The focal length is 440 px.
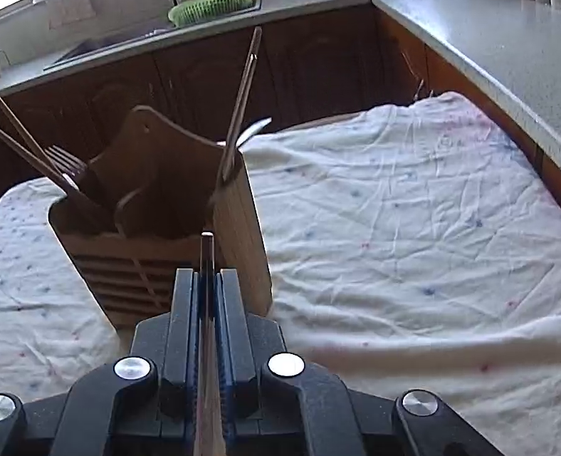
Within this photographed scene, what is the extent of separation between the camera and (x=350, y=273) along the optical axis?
0.39m

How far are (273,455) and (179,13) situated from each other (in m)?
1.46

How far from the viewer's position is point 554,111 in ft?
1.39

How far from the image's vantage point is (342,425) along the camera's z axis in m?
0.07

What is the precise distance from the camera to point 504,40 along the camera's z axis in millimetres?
627

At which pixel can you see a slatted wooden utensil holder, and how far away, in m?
[169,241], 0.291 m

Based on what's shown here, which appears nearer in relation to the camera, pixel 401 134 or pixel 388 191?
pixel 388 191

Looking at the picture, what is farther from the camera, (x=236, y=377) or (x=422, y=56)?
(x=422, y=56)

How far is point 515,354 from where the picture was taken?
28.1 centimetres

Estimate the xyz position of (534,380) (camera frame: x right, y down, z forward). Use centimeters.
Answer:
(18.4, 11.2, 26.2)

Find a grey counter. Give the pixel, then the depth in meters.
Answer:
(548, 64), 0.523 meters

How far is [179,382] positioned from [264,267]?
0.28 meters

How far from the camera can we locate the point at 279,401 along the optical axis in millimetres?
80

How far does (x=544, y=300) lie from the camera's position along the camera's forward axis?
311mm

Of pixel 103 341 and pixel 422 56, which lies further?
pixel 422 56

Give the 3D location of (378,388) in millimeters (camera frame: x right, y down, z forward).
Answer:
(72, 115, 294)

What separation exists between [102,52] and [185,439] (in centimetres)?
146.0

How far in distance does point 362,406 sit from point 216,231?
20.4cm

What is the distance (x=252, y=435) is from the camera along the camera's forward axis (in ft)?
0.24
